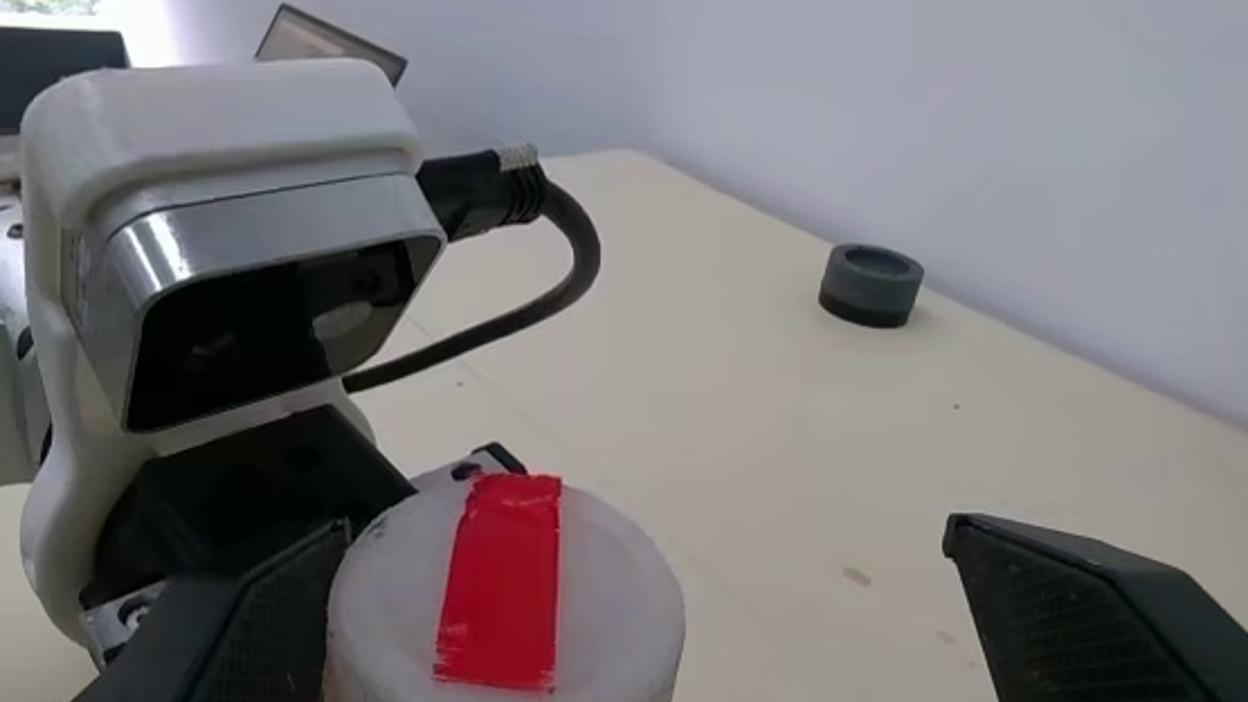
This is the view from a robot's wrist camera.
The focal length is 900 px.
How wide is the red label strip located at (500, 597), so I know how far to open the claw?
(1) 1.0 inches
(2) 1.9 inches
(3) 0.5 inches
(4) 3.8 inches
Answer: (3)
